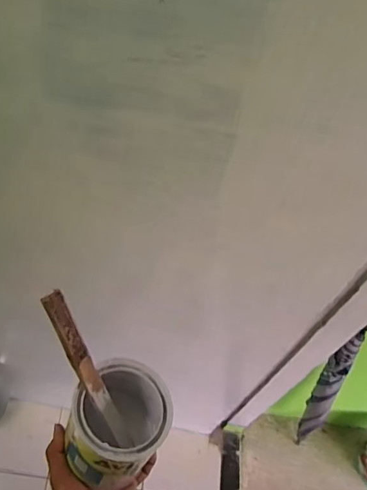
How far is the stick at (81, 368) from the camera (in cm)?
45.4
